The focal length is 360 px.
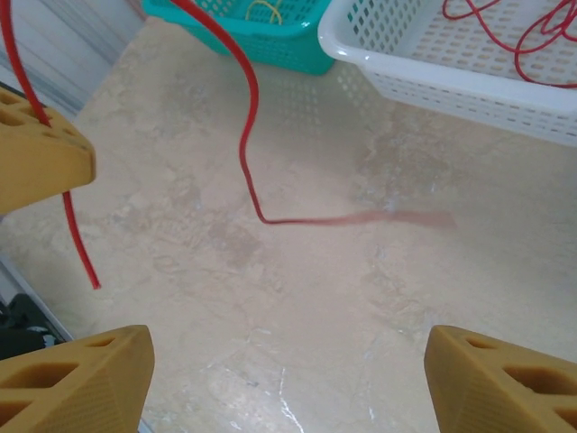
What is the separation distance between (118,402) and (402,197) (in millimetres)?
303

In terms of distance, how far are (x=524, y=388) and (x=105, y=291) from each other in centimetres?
45.9

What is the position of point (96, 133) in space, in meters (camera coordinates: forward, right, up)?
(0.555, -0.300, 0.128)

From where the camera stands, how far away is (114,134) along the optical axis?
1.758ft

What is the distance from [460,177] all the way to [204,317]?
287 millimetres

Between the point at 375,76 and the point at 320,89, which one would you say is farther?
the point at 320,89

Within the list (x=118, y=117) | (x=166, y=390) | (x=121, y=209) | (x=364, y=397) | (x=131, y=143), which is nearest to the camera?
(x=364, y=397)

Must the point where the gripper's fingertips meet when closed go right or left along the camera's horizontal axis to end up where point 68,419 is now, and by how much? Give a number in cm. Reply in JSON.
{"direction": "left", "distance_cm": 3.9}

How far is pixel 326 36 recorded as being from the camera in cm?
29.9

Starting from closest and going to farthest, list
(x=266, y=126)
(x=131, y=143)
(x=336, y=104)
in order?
1. (x=336, y=104)
2. (x=266, y=126)
3. (x=131, y=143)

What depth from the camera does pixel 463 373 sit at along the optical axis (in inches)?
2.95

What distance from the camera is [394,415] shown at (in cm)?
27.8

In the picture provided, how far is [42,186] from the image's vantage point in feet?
0.436

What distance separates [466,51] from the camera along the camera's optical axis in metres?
0.357

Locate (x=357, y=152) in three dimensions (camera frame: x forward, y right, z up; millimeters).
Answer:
(371, 74, 64)

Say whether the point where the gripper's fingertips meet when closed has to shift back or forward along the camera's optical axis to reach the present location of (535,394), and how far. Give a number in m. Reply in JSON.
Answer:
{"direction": "back", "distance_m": 0.033}

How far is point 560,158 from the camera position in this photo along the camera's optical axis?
29.8 cm

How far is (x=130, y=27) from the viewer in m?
0.664

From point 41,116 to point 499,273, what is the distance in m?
0.319

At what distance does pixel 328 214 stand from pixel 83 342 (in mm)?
294

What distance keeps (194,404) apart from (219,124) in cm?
32.4

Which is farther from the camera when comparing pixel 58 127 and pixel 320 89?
pixel 320 89

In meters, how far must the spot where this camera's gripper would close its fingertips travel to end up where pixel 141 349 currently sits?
0.037

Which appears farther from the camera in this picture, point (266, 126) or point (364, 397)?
point (266, 126)

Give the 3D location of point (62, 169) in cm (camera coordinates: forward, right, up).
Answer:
(13.6, -8.6, 1.7)

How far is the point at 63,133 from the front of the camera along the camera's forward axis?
5.59 inches

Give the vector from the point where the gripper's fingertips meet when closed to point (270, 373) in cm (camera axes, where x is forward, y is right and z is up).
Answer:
(23.0, -1.5, -11.2)
